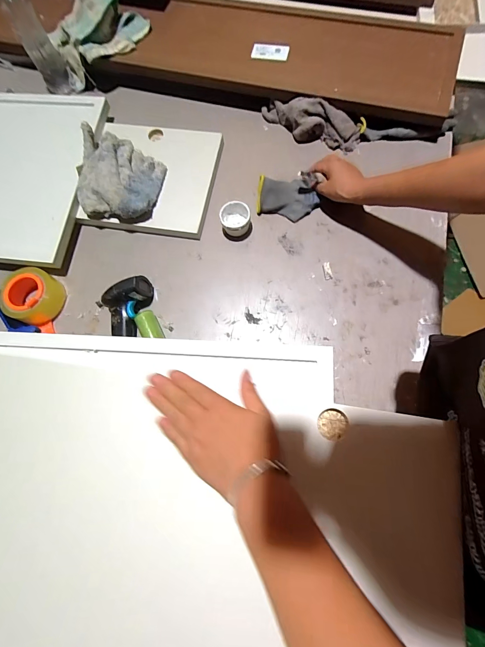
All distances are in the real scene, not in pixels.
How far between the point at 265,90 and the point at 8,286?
0.638 metres

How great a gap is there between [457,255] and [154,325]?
1.315 meters

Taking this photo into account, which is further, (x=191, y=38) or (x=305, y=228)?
(x=191, y=38)

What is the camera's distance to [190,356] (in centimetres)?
42.5

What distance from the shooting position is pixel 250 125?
26.95 inches

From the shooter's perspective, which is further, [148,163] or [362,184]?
[148,163]

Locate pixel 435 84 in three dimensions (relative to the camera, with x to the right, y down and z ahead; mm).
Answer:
(379, -469, 609)

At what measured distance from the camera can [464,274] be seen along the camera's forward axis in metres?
1.281

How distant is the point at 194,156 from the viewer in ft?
2.185

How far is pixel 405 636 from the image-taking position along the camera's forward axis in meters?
0.279

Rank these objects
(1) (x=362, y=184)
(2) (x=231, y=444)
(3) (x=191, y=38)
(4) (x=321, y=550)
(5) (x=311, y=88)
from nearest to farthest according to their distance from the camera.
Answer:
(4) (x=321, y=550) < (2) (x=231, y=444) < (1) (x=362, y=184) < (5) (x=311, y=88) < (3) (x=191, y=38)

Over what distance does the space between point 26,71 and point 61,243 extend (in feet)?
1.707

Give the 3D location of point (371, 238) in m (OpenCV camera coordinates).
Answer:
(0.249, -0.163, 0.598)

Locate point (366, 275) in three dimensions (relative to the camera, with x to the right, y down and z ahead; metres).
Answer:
(0.233, -0.090, 0.580)

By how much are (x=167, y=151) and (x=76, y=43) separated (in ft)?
0.982

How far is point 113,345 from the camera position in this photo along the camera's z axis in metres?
0.432

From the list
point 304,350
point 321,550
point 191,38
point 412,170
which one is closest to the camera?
point 321,550

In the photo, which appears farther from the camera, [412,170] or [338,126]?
[338,126]

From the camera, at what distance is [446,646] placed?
0.902 feet

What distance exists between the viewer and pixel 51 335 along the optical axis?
440 mm

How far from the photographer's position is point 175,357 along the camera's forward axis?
0.427 meters

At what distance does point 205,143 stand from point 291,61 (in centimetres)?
25.0

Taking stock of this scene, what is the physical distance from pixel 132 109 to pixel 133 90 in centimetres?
5.2
